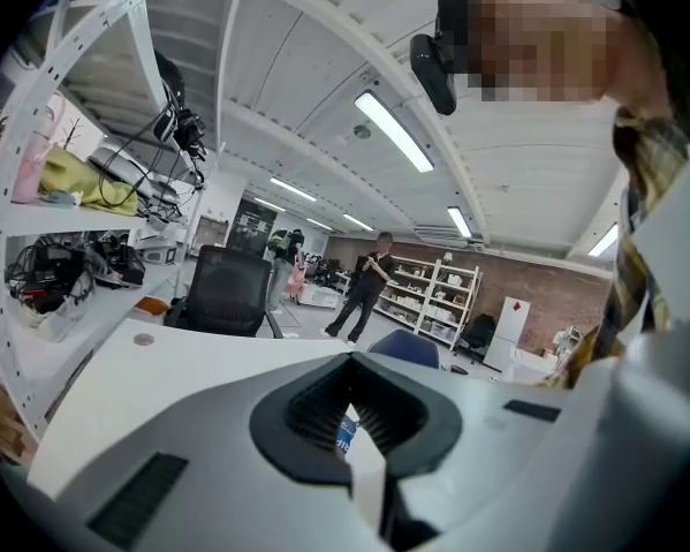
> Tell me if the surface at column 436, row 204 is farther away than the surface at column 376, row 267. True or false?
True
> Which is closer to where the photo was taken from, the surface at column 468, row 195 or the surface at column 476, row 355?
That would be the surface at column 468, row 195.
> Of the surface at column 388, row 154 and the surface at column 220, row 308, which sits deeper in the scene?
The surface at column 388, row 154 is more distant.
